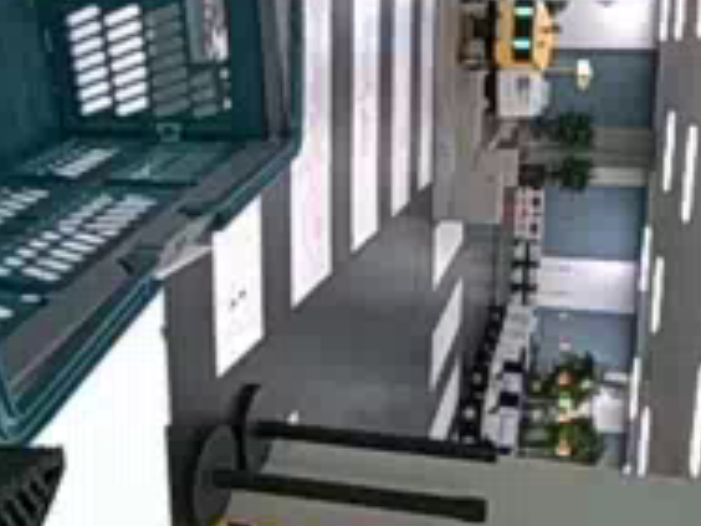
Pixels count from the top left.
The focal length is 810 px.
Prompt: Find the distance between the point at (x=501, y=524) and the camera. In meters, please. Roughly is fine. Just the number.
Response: 2.72

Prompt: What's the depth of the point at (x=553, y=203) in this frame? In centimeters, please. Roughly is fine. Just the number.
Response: 1285

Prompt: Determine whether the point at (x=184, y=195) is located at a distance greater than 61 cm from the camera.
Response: no

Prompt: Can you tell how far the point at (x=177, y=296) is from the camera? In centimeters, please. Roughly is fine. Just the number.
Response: 234

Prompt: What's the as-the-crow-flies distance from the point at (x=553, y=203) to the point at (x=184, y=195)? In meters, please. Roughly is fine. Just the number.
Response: 12.93

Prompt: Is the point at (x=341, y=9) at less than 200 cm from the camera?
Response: no

